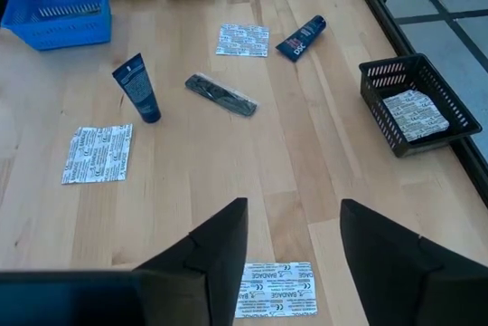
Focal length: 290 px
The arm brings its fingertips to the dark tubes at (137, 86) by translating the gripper one hundred eighty-three millimetres to the left, thirteen millimetres up and two hundred ninety-six millimetres forward.
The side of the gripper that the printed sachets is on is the left.
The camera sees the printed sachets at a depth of four hundred nine millimetres.
